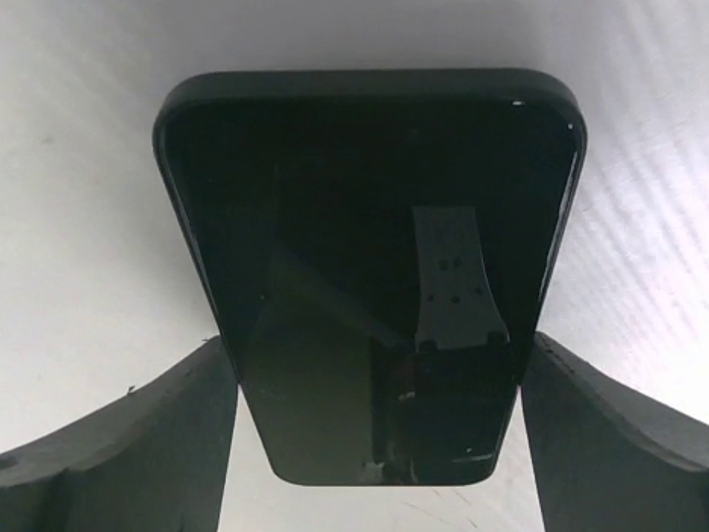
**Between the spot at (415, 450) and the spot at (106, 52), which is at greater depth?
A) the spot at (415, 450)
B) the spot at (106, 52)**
A) the spot at (415, 450)

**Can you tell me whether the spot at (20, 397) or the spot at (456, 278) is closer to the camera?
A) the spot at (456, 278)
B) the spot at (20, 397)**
A) the spot at (456, 278)

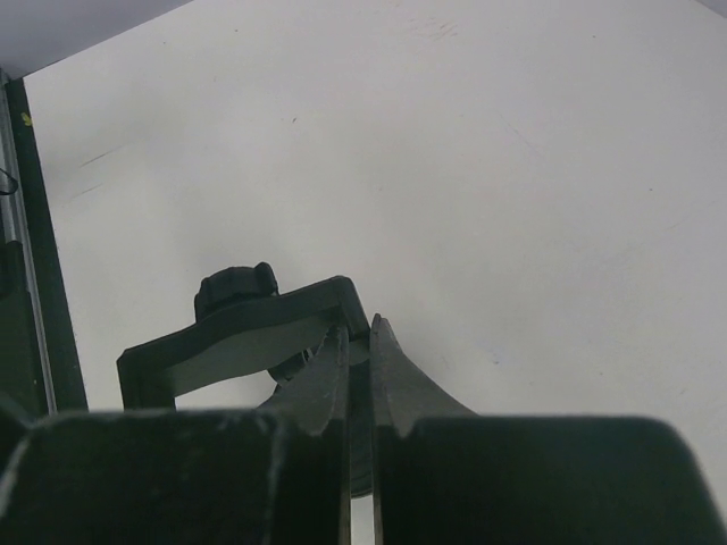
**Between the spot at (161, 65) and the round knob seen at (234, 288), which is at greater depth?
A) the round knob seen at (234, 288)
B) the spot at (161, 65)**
B) the spot at (161, 65)

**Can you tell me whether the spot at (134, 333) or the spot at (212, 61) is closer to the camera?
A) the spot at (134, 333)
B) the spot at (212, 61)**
A) the spot at (134, 333)

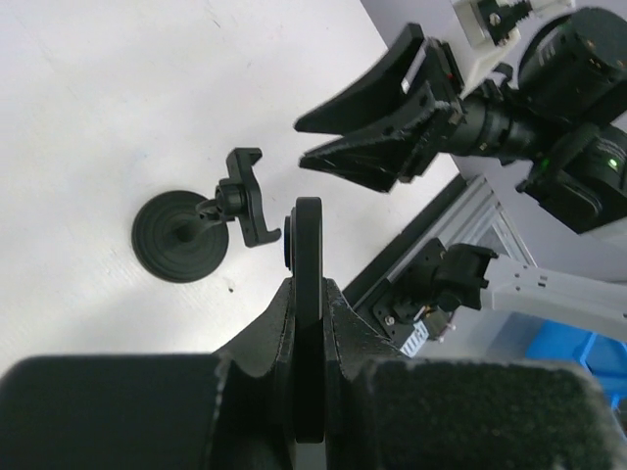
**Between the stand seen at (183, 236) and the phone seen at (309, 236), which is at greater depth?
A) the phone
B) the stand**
B) the stand

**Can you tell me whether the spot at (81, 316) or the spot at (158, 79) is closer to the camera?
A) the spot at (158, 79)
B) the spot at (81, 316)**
B) the spot at (81, 316)

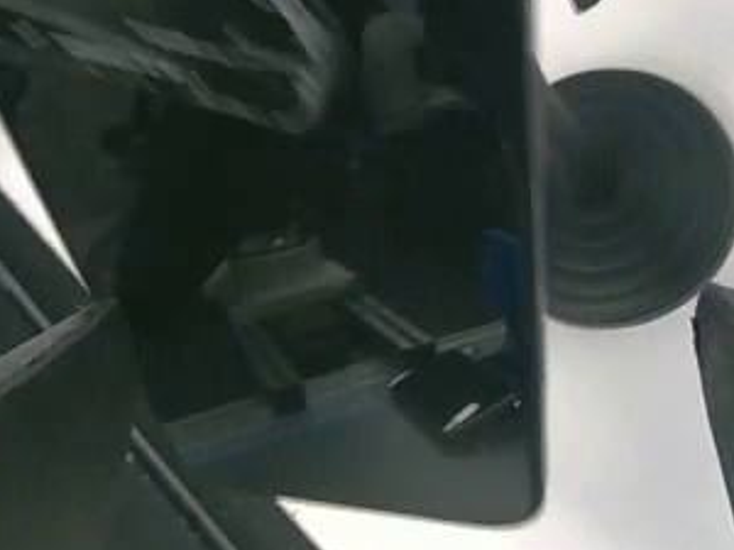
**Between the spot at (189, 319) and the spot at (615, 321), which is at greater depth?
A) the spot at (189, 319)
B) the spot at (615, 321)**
B) the spot at (615, 321)

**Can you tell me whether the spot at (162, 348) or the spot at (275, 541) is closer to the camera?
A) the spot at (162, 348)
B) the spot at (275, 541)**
A) the spot at (162, 348)

